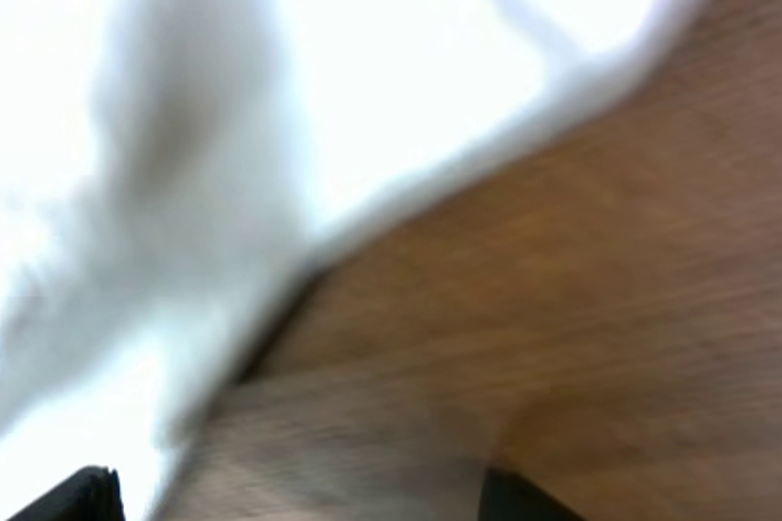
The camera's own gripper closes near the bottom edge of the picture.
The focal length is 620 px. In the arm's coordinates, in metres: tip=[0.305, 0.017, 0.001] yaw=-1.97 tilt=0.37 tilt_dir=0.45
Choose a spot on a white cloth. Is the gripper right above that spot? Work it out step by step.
White cloth: pixel (33, 181)
Where the gripper would land: (324, 452)
Offset right in the image ~ -0.058 m
Offset up in the image ~ 0.046 m
Image right, in the arm's axes = (cos(yaw), sin(yaw)) = (cos(-1.97), sin(-1.97)) = (-0.389, -0.921)
Image up, in the arm's axes = (-sin(yaw), cos(yaw)) = (0.921, -0.389)
Move = offset right * image right + offset up * image up = -0.058 * (-0.389, -0.921) + 0.046 * (0.921, -0.389) = (0.065, 0.036) m
Goal = tip + move = (0.305, 0.017) + (0.065, 0.036) = (0.370, 0.053) m
Distance to move = sqrt(0.065**2 + 0.036**2) = 0.074 m
Lined up (within 0.02 m)? 0.074 >= 0.02, so no
